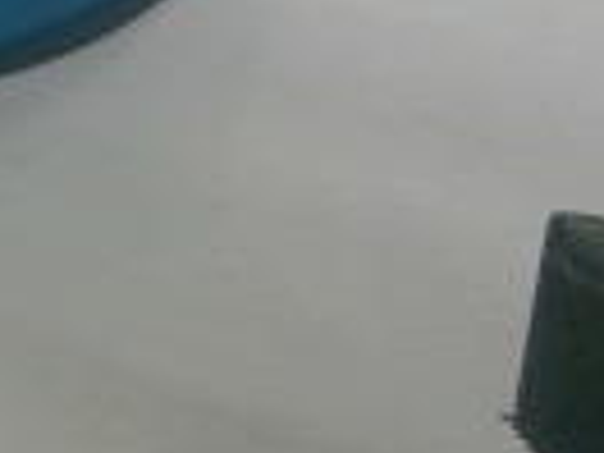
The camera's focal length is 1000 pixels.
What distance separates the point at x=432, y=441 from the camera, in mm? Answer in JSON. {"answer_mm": 156}
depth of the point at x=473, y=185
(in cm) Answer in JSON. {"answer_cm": 18.2}
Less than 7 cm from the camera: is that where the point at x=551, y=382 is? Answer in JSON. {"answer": false}
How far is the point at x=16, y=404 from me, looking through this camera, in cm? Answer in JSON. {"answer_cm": 15.3}
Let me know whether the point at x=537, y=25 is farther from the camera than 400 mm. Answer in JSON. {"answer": false}
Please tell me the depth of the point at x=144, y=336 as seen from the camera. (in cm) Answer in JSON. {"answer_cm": 16.2}
